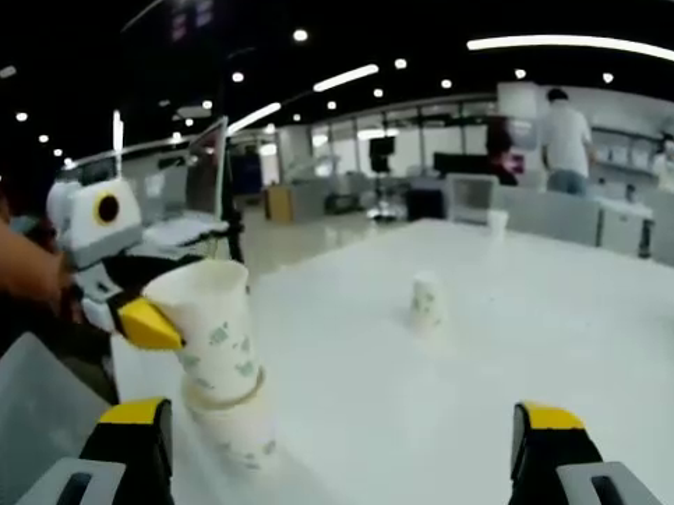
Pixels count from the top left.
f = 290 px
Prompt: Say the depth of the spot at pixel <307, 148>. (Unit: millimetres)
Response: Roughly 5915 millimetres

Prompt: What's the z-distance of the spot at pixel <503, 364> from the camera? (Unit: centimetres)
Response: Roughly 31.9 centimetres

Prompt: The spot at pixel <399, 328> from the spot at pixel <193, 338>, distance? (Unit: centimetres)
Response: Roughly 34.9 centimetres

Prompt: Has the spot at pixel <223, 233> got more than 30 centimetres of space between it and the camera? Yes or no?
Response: Yes

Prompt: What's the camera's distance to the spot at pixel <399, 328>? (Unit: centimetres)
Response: Roughly 44.1 centimetres

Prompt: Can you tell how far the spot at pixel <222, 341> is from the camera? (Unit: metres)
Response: Roughly 0.159 metres

